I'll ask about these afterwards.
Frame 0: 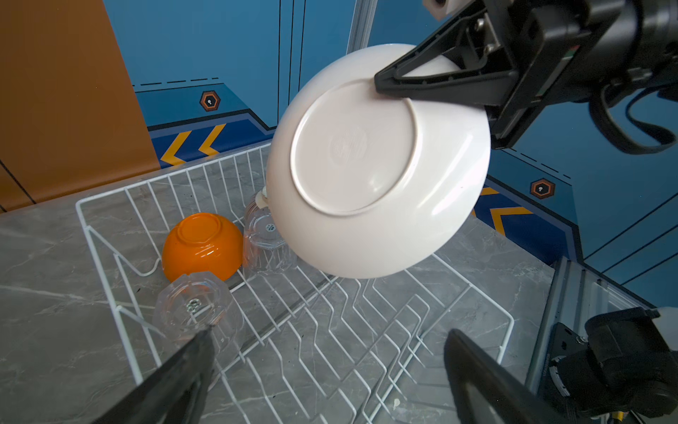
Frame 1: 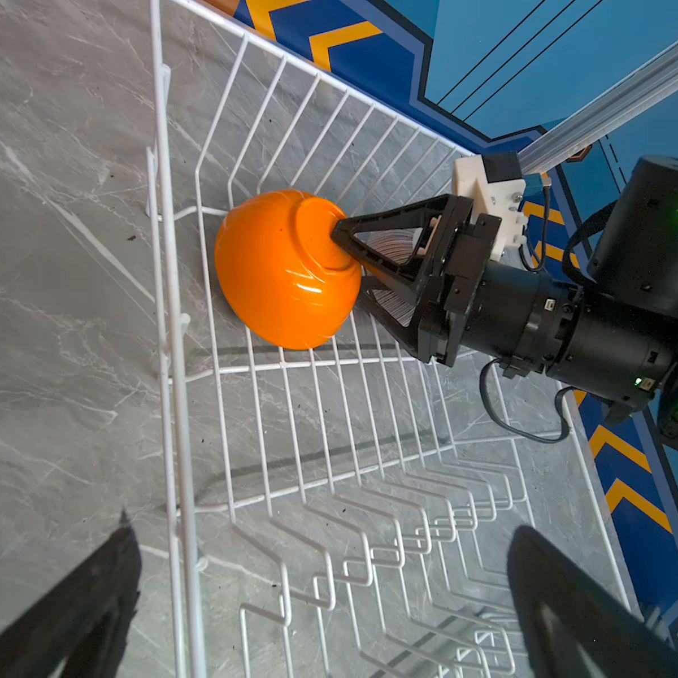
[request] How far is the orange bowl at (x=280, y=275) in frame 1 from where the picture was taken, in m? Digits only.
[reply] 0.241
